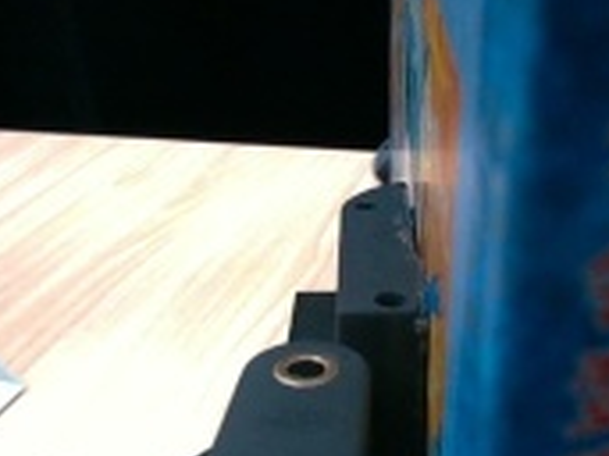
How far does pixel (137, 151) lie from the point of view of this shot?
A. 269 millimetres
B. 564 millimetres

B. 564 millimetres

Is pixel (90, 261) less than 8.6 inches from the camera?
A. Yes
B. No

B. No

